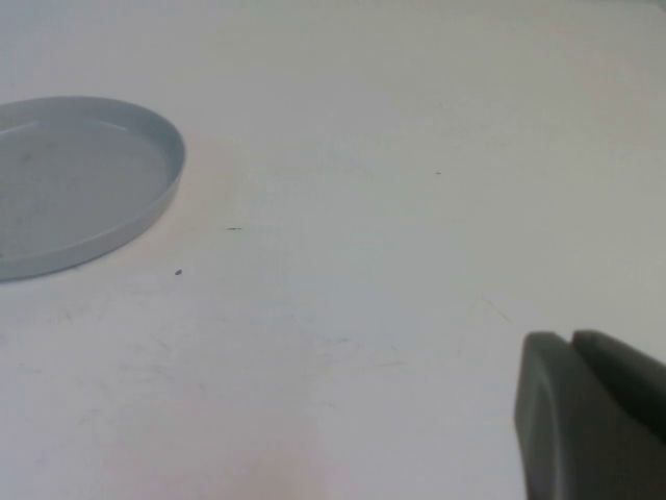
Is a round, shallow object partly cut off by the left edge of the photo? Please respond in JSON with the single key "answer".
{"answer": "yes"}
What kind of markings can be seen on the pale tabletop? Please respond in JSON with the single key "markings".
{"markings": "small dark specks and faint scratches or scuffs"}
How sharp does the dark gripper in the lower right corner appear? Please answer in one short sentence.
The dark gripper appears blurred and out of focus.
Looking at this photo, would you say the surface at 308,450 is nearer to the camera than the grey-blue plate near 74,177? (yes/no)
Yes.
